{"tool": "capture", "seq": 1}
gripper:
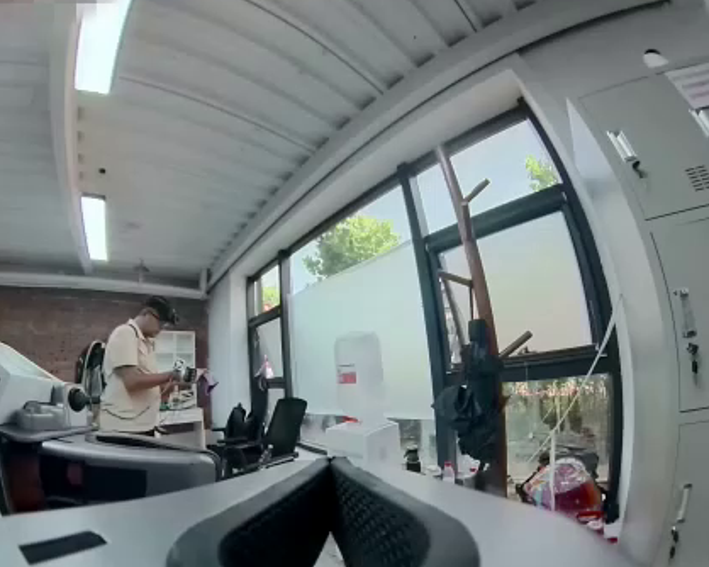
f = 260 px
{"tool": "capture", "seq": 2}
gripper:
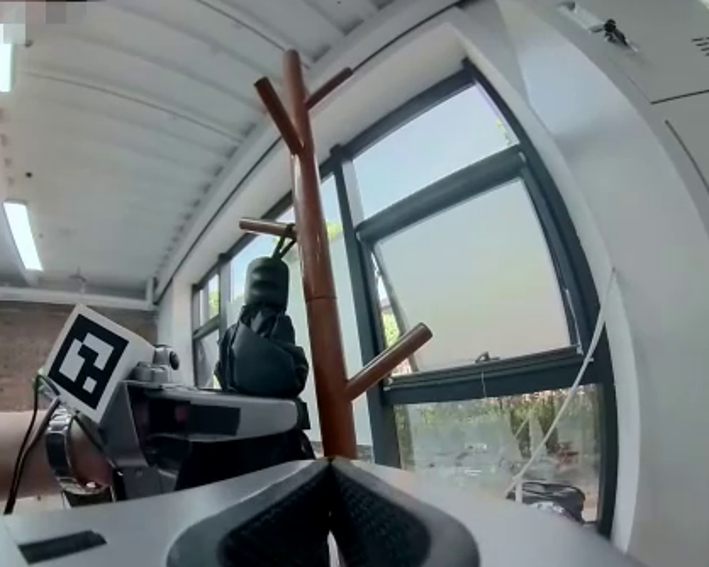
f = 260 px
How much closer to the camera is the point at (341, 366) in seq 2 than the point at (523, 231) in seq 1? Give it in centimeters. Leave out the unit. 111
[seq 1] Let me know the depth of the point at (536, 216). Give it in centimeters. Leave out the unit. 127
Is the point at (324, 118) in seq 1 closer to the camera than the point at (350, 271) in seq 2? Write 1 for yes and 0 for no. 0
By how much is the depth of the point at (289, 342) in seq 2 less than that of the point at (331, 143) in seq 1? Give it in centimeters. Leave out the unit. 169
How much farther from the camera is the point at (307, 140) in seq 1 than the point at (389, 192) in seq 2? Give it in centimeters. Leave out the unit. 48
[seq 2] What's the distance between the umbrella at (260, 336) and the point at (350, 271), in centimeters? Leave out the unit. 116
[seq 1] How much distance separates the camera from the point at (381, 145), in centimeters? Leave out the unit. 169
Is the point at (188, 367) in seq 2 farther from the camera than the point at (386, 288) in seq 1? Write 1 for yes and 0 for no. 1
